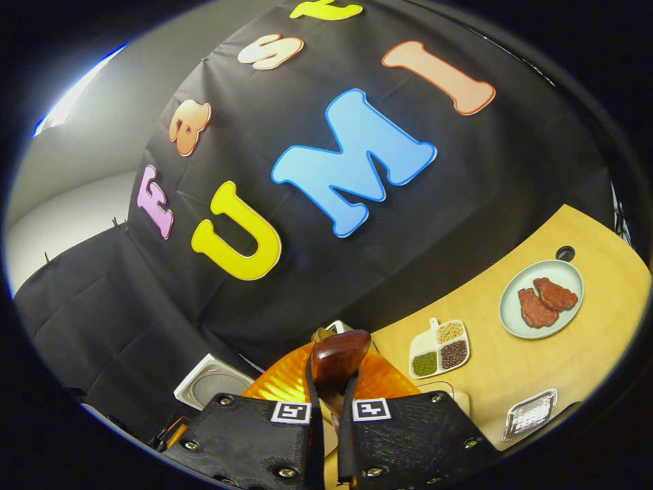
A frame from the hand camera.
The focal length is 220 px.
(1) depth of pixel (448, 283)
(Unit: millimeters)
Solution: 504 millimeters
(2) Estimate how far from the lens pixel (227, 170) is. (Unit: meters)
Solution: 0.562 meters
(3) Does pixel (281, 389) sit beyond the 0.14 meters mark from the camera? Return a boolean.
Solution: false
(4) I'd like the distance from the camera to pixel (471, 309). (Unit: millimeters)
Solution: 409 millimeters
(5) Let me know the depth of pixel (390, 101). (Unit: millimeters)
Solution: 390 millimeters
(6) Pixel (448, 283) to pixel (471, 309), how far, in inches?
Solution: 4.4 inches
